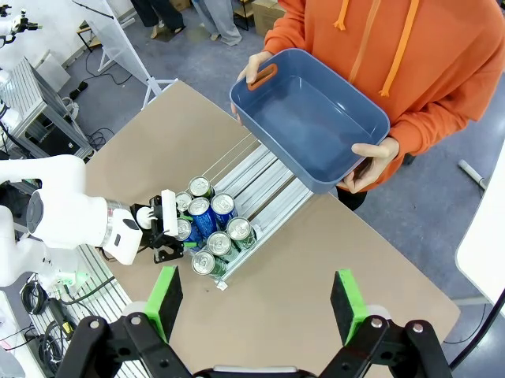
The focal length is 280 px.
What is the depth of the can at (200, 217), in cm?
64.4
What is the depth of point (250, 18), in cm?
219.5
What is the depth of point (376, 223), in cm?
158.6
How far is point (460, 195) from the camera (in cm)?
155.9
